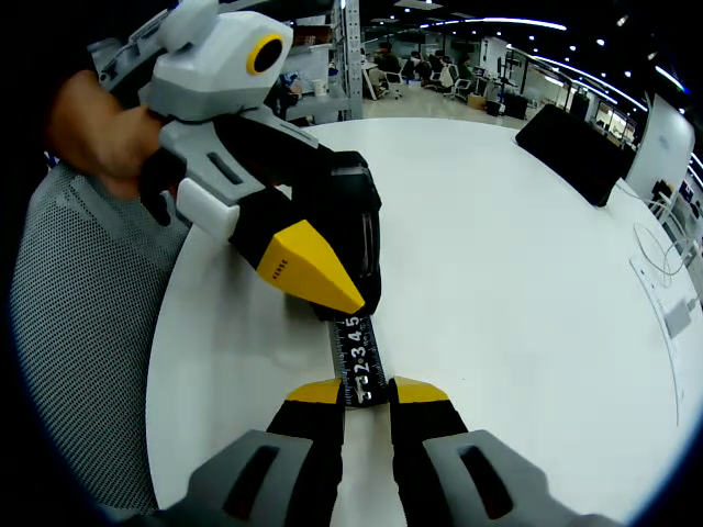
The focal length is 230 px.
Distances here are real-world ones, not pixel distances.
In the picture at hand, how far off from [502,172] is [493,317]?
0.234 metres

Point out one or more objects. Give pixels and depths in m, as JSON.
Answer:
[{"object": "blade", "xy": [357, 357], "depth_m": 0.118}]

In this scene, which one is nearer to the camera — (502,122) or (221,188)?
(221,188)

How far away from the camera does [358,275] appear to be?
4.42 inches

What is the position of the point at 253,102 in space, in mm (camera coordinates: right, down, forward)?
(-71, -111, 114)

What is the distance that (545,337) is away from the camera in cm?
12.6

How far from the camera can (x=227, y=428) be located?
102mm

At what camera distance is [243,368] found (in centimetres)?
12.8

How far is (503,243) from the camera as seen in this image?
183mm

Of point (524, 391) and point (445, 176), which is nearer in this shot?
point (524, 391)

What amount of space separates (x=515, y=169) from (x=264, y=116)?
0.338 m

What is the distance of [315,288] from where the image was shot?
0.100 meters

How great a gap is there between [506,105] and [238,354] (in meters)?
5.098

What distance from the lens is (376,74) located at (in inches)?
119.73

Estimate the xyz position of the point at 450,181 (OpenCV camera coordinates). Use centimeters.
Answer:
(10.5, -10.2, 24.3)

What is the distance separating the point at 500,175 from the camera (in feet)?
0.848

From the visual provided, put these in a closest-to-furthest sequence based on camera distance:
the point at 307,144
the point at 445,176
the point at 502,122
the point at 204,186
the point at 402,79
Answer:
the point at 204,186
the point at 307,144
the point at 445,176
the point at 502,122
the point at 402,79

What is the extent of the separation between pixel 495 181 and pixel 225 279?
1.048ft
